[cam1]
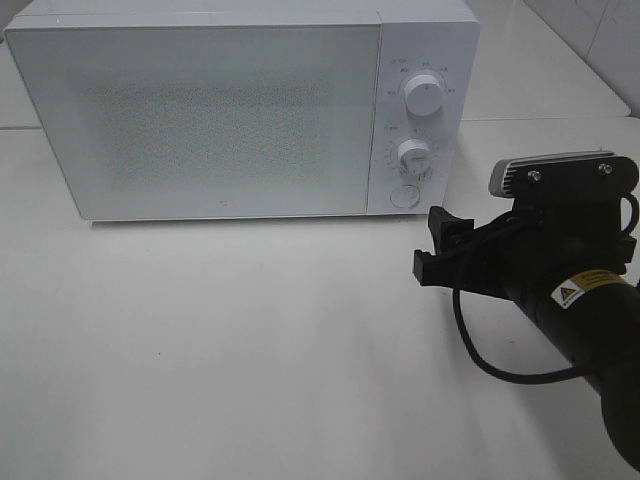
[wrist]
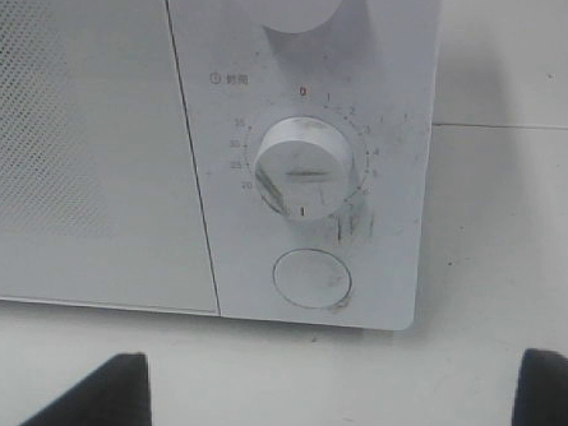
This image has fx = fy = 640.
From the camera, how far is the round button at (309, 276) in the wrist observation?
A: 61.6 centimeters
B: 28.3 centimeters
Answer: B
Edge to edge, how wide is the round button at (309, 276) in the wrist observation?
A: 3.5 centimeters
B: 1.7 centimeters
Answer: A
